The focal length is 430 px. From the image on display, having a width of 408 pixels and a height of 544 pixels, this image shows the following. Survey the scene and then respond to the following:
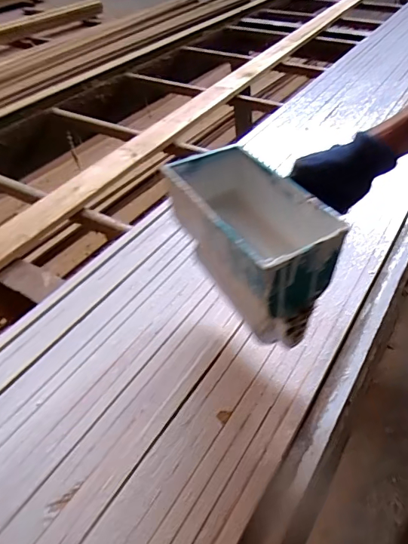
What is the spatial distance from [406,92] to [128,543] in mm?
1115

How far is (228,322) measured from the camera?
0.557m

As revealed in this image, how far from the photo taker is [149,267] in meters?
0.656

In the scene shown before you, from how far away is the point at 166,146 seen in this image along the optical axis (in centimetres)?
99.8

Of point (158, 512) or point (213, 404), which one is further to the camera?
point (213, 404)

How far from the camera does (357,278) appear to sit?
582 mm

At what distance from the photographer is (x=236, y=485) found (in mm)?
424

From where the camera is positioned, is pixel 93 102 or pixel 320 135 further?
pixel 93 102

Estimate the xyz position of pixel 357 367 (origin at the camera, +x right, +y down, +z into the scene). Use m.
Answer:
(0.182, 0.112, 0.498)

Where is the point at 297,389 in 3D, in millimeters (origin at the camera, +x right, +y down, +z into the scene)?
(106, 129, 479)

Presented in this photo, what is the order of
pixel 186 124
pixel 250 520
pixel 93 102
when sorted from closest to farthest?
pixel 250 520 → pixel 186 124 → pixel 93 102

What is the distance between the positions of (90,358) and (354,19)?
1853 mm

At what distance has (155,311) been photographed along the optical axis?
59.5cm

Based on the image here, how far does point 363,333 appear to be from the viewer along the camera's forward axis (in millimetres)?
527

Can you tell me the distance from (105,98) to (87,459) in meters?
1.221

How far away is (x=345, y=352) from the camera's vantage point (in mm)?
512

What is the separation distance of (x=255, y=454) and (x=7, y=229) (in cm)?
60.6

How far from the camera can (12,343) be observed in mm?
587

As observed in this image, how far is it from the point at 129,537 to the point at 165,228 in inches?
17.05

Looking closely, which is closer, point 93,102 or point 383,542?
point 383,542

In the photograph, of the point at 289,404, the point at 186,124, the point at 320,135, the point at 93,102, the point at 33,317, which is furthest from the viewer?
the point at 93,102

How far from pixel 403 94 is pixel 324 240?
88.7 cm

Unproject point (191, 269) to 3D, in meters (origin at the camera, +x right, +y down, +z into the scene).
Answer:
(-0.014, -0.006, 0.633)
